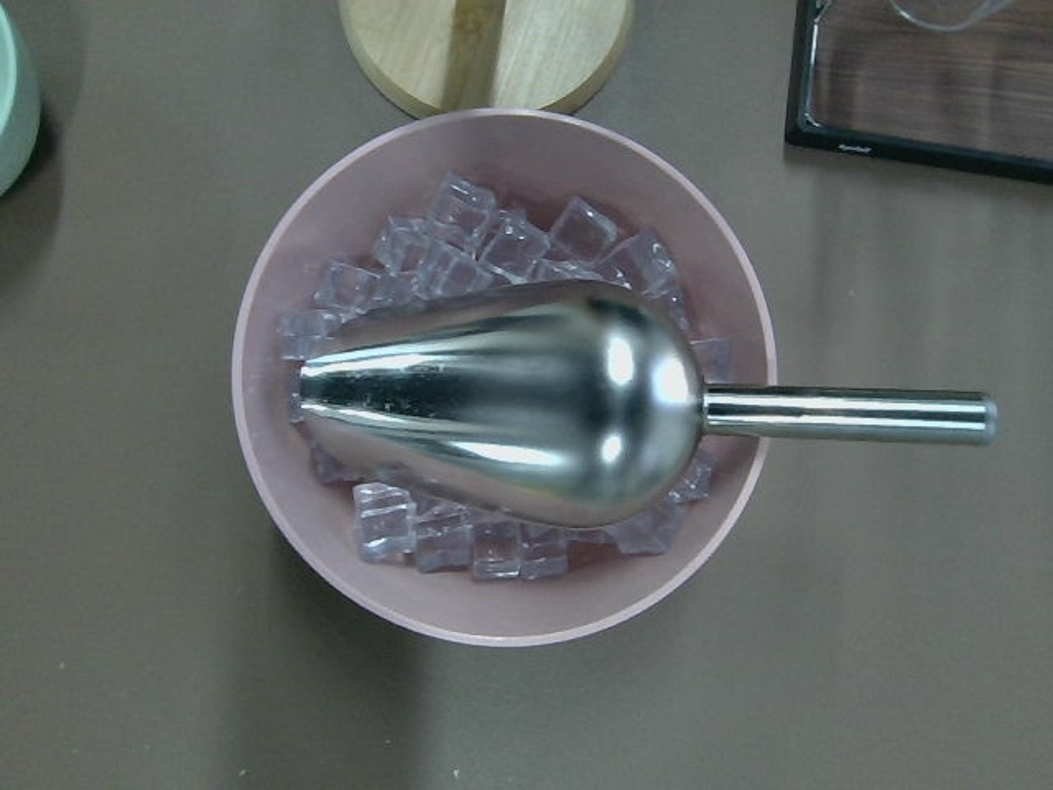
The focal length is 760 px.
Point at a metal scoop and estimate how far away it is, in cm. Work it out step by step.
Location: (547, 402)
Opposite edges: (615, 520), (668, 322)
Size in pixels = sqrt((668 - 615)^2 + (520 - 322)^2) = 205 px
True size ≈ 7.5 cm
Distance = focal length * true size / size in pixels = 760 * 7.5 / 205 = 27.8 cm
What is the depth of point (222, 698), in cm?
35.7
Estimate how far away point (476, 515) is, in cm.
31.2
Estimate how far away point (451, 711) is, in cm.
36.1
